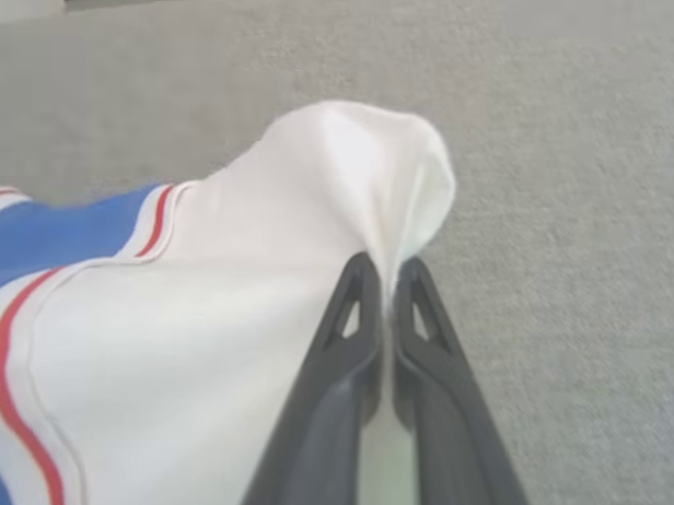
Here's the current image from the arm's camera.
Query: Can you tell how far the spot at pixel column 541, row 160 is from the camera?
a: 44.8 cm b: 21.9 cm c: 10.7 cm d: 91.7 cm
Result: b
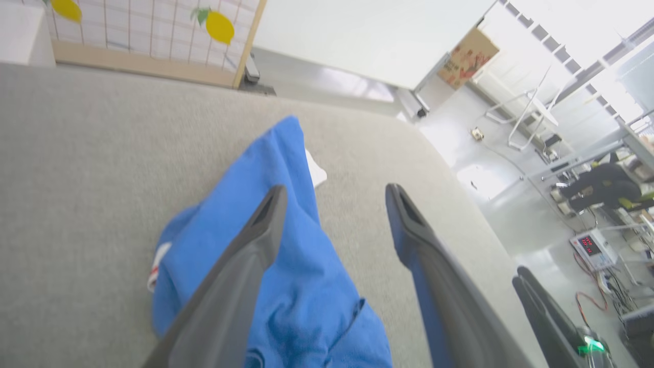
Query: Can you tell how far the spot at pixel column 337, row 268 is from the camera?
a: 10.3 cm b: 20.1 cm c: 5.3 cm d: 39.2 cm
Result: b
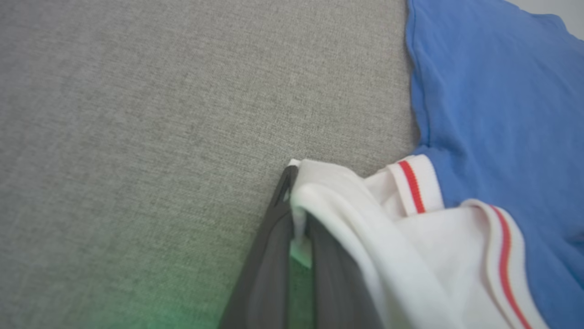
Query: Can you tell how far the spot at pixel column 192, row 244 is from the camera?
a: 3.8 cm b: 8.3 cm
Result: b
